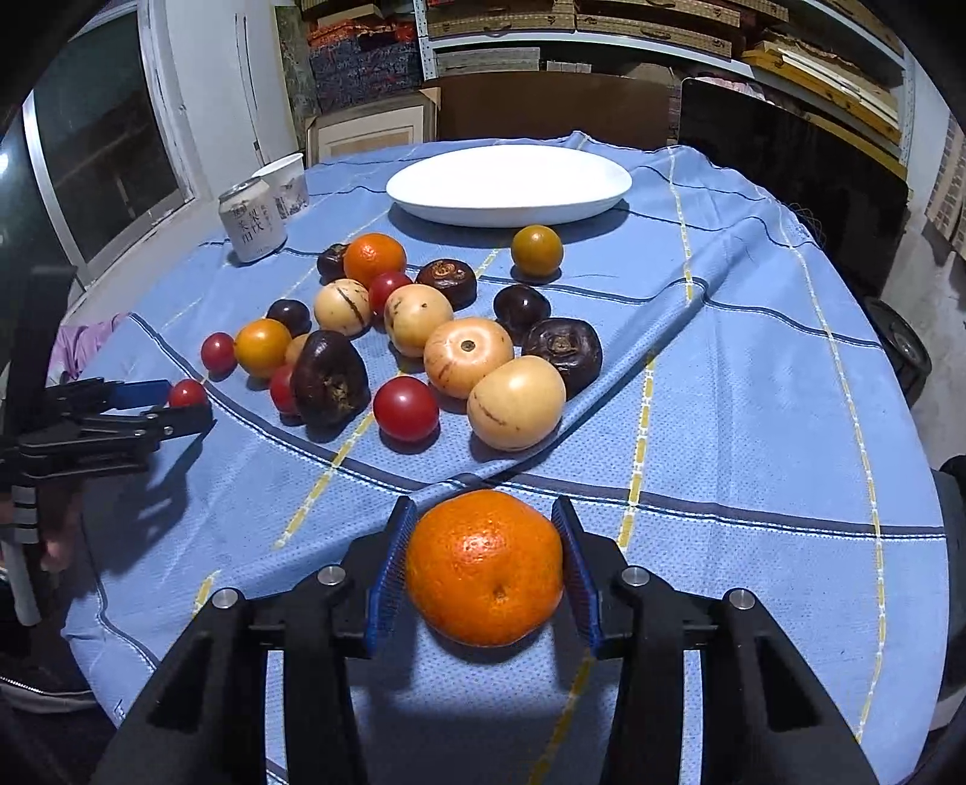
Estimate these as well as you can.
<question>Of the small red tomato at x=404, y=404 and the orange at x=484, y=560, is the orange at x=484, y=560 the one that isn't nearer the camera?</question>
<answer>No.</answer>
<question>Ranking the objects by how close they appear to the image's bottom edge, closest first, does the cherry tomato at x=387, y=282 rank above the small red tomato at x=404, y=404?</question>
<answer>No.</answer>
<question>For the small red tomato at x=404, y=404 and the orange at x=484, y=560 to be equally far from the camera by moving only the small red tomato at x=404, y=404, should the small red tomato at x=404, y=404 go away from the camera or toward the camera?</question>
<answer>Toward the camera.</answer>
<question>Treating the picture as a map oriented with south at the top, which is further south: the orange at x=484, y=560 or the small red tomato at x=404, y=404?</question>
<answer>The small red tomato.</answer>
